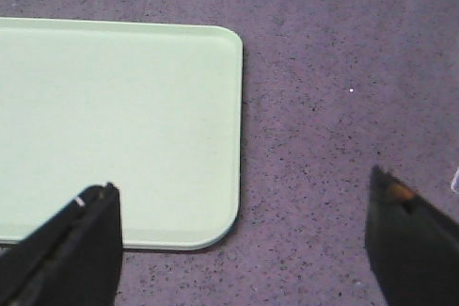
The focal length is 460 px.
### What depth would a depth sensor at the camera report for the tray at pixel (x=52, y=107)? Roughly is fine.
roughly 0.42 metres

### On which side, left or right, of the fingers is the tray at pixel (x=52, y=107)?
left

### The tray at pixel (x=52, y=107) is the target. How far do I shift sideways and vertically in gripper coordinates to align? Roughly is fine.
left 0.17 metres, down 0.09 metres

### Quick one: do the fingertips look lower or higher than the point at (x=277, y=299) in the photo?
higher

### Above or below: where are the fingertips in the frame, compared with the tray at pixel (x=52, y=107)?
below

